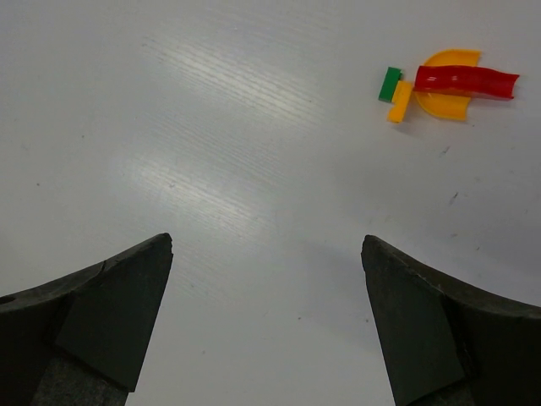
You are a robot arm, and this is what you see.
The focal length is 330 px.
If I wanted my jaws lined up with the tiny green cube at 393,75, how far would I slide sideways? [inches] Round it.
Right: 4 inches

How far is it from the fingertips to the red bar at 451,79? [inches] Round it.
About 7 inches

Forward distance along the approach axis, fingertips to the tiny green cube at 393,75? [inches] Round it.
About 6 inches

